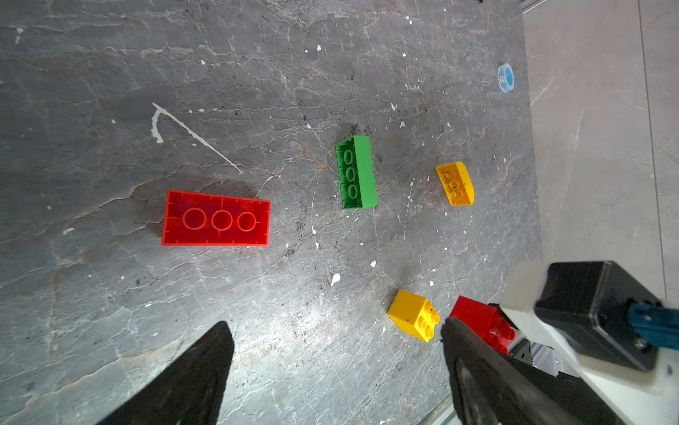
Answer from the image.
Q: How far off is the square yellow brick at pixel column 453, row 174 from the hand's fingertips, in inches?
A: 11.7 inches.
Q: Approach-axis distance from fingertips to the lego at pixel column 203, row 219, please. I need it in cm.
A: 7.2 centimeters in the pointing direction.
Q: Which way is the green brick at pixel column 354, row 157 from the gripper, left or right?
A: Right for the green brick at pixel column 354, row 157.
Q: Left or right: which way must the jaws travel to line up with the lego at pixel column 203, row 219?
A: The answer is left.
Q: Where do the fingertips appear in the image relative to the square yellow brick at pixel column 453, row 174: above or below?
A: In the image, the fingertips are below the square yellow brick at pixel column 453, row 174.
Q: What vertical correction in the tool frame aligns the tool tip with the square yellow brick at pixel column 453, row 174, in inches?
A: Move 1.1 inches down.
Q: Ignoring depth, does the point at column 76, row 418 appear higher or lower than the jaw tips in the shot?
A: The point at column 76, row 418 is lower in the shot.
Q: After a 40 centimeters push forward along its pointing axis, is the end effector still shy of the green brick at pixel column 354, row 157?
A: Nope.
